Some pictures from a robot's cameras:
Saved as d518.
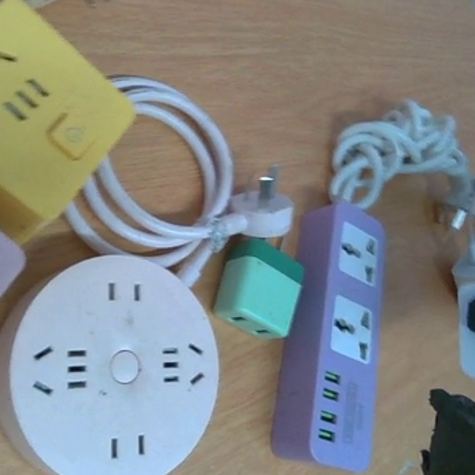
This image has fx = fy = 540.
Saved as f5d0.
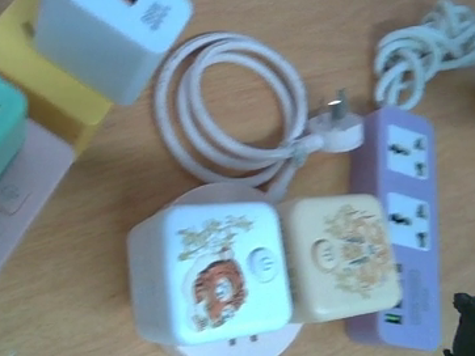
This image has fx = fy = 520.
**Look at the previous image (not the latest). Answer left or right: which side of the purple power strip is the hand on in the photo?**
left

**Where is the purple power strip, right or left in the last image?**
right

